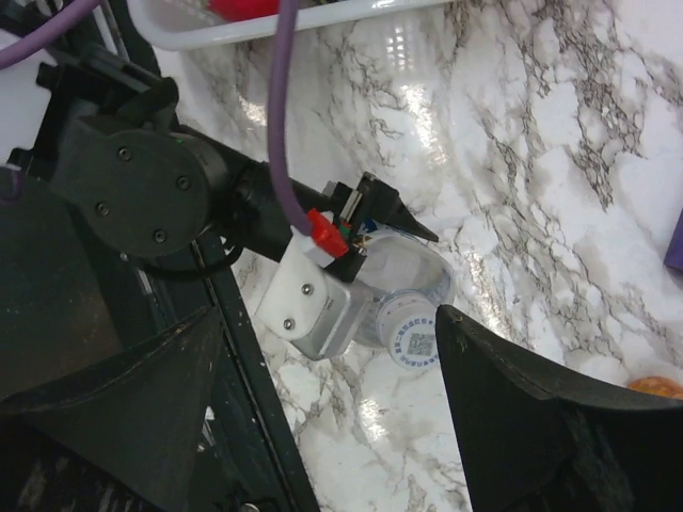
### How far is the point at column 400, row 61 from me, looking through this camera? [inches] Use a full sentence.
The estimated depth of the point at column 400, row 61 from the camera is 15.9 inches.

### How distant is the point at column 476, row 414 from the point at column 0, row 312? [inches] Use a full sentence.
Measured point to point, the point at column 0, row 312 and the point at column 476, row 414 are 24.1 inches apart.

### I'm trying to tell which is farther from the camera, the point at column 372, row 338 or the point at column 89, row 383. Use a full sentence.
As for the point at column 372, row 338 and the point at column 89, row 383, the farther away is the point at column 372, row 338.

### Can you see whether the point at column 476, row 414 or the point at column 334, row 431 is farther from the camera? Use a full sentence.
Depth comparison of the point at column 476, row 414 and the point at column 334, row 431: the farther is the point at column 334, row 431.

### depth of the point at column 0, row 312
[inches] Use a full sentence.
The distance between the camera and the point at column 0, row 312 comes out to 20.1 inches.

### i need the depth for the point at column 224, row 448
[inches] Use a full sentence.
The distance from the camera to the point at column 224, row 448 is 19.3 inches.

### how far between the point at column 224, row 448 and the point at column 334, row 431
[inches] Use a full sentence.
The point at column 334, row 431 lies at a distance from the point at column 224, row 448 of about 5.3 inches.

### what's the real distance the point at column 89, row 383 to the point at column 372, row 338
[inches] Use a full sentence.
The Euclidean distance from the point at column 89, row 383 to the point at column 372, row 338 measures 6.3 inches.

